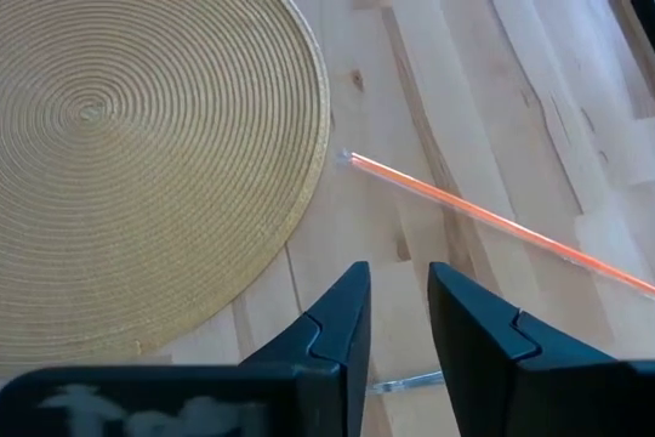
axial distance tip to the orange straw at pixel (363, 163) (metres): 0.205
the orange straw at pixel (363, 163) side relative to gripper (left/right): left
